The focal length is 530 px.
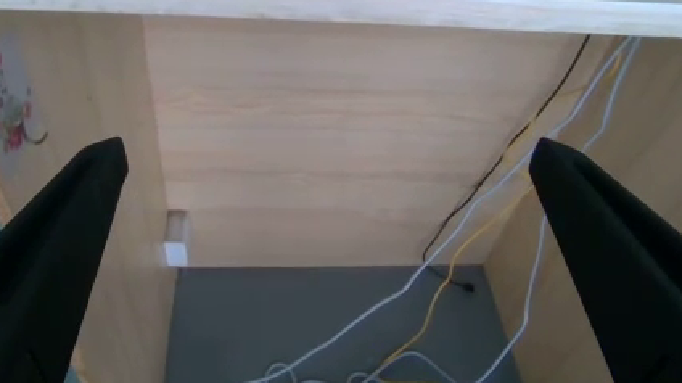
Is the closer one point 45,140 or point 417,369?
point 45,140

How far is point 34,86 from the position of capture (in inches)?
15.36

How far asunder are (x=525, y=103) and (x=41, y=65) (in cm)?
79.5

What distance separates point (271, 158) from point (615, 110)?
58.2 centimetres

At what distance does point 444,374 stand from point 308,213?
1.468 feet

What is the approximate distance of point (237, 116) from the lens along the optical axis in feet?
2.943

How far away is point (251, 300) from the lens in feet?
3.831

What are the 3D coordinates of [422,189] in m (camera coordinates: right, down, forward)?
(0.157, -0.003, 1.105)

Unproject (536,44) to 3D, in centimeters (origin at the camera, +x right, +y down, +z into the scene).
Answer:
(30.6, -23.4, 87.8)

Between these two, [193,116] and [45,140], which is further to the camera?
[193,116]

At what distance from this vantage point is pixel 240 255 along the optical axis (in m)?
1.196

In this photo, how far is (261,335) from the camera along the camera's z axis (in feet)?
3.714

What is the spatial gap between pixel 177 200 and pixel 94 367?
0.518m

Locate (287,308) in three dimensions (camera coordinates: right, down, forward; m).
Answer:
(-0.125, 0.259, 1.175)

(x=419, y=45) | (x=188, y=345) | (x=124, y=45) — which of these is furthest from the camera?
(x=188, y=345)

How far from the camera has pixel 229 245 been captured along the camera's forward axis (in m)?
1.164

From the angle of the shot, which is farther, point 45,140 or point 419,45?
point 419,45

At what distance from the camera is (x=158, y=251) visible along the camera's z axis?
0.931 meters

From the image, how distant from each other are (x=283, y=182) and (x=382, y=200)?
0.213 metres

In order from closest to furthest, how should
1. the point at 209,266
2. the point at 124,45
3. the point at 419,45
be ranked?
the point at 124,45, the point at 419,45, the point at 209,266

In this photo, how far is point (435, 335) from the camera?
3.957ft

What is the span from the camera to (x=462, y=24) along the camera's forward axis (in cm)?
27.8

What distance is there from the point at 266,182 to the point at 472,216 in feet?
1.514
